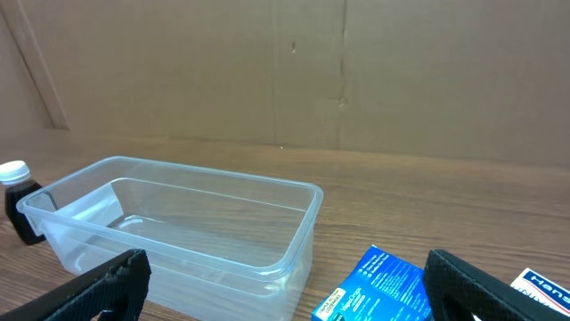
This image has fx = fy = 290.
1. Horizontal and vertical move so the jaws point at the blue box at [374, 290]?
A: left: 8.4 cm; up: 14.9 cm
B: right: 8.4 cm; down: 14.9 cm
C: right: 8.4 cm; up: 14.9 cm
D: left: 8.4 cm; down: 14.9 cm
B: right: 8.4 cm; down: 14.9 cm
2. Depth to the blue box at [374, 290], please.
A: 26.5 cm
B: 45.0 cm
A: 26.5 cm
